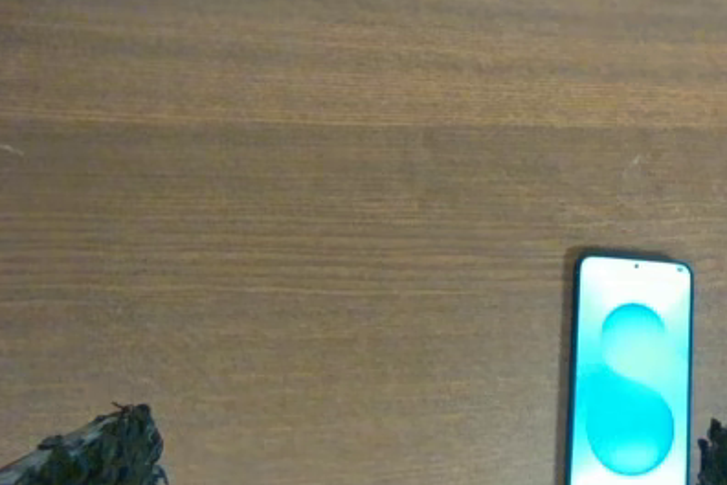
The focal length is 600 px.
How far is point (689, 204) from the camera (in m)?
0.394
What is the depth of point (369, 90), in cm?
37.5
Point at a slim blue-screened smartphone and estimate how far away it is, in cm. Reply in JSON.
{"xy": [634, 291], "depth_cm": 37.0}
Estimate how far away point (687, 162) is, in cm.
39.8
